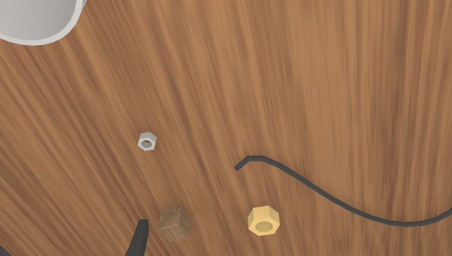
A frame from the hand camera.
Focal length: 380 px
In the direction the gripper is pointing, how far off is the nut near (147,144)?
8.1 inches

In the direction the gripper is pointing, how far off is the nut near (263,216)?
7.8 inches

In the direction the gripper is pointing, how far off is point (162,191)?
8.3 inches

